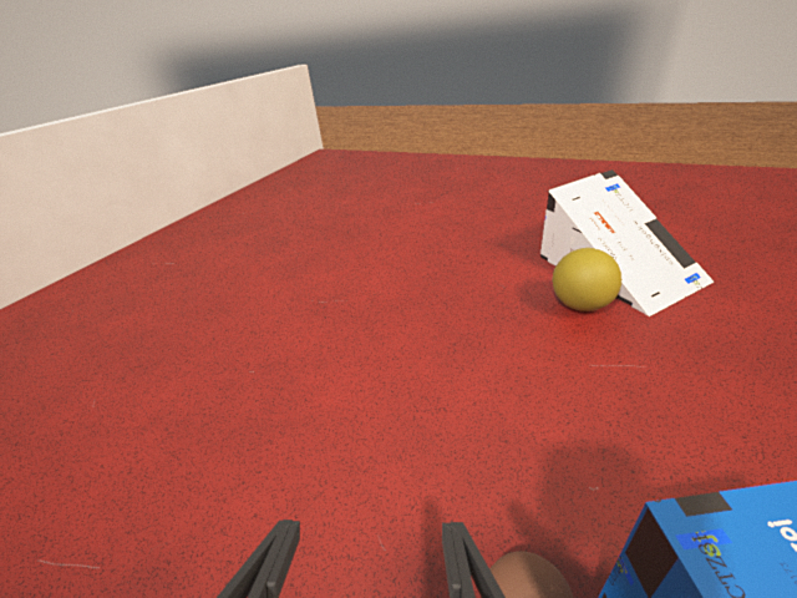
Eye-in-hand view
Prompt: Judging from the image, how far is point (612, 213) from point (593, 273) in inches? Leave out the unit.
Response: 4

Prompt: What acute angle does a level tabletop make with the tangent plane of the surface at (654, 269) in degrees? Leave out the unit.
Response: 31

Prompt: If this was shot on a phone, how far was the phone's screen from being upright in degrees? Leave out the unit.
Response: 35

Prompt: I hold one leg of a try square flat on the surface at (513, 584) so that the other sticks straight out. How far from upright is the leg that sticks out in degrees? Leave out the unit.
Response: 22

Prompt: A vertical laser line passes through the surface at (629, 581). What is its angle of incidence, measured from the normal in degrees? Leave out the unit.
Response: 90

